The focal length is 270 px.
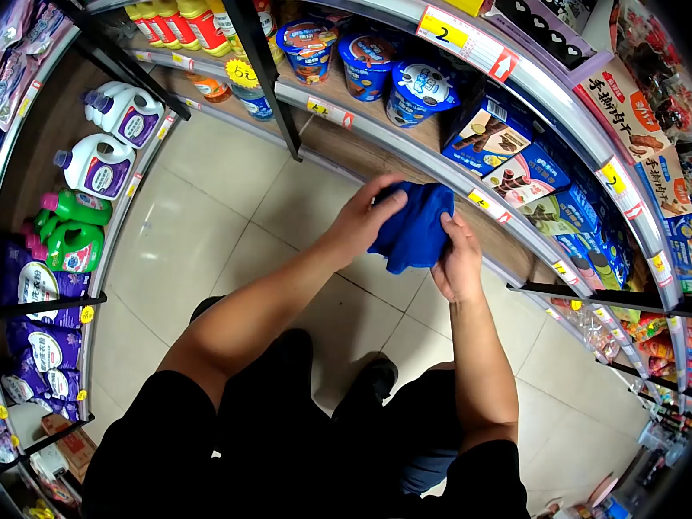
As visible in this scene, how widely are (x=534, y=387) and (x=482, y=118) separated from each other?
1.160m

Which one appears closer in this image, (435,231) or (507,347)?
(435,231)

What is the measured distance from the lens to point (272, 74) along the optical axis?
1.308 feet

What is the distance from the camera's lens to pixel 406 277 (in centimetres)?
85.3

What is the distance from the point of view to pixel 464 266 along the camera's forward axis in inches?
13.93

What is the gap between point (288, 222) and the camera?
2.837ft

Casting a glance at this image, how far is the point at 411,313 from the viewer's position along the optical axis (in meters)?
0.865

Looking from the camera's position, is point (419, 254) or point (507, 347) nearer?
point (419, 254)

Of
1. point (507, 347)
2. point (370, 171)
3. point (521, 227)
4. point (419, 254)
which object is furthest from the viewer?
point (507, 347)

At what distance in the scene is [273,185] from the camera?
2.795 ft

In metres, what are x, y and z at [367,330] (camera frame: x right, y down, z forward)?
(0.071, 0.235, 0.855)

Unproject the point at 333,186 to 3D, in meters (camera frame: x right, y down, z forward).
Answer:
(-0.042, -0.249, 0.881)

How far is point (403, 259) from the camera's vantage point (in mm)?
375

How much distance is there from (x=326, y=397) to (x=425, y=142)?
2.682 ft

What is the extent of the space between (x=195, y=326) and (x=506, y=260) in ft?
2.850

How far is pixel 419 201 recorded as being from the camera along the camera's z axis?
365 mm

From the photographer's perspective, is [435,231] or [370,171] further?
[370,171]

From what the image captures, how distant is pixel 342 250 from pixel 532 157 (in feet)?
1.025

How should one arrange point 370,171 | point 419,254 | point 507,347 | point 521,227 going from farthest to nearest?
point 507,347, point 370,171, point 521,227, point 419,254

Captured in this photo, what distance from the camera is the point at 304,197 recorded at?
0.866 m

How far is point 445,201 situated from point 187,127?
1034mm

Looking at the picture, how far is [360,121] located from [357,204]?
17.5cm

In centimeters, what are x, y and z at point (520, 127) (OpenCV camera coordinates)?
(23.9, -17.6, 26.7)
